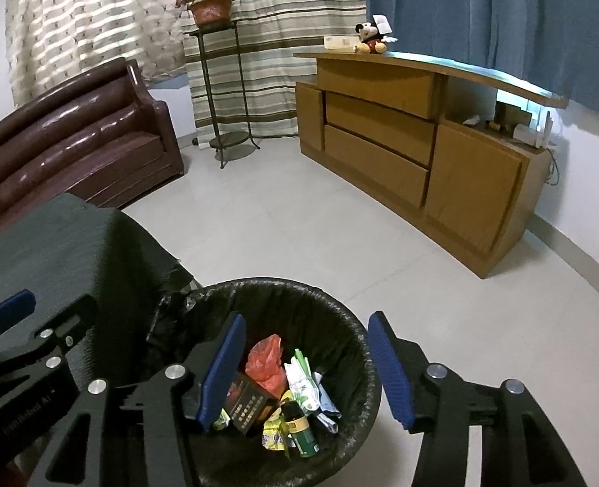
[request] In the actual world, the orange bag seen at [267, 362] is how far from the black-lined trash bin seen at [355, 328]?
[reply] Straight line: 4.3 inches.
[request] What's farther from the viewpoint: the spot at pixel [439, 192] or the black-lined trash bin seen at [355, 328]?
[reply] The spot at pixel [439, 192] lies farther out.
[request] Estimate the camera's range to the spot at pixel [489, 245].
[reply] Around 29.7 inches.
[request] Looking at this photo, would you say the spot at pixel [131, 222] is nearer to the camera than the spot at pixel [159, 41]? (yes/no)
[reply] yes
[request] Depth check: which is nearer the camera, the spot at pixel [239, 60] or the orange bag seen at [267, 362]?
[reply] The orange bag seen at [267, 362] is in front.
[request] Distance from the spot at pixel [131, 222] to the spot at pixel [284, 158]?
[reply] ~58.3 inches
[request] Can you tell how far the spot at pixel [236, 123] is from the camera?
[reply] 72.3 inches or so.
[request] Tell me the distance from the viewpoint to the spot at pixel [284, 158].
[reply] 66.8 inches.
